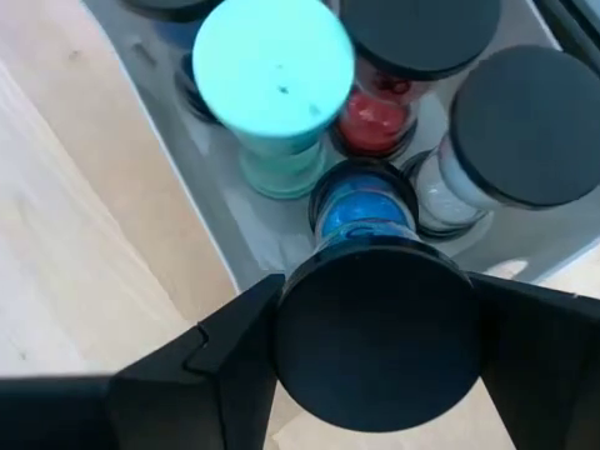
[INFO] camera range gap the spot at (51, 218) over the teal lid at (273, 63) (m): 0.097
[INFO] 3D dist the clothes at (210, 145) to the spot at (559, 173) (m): no clothes in this image
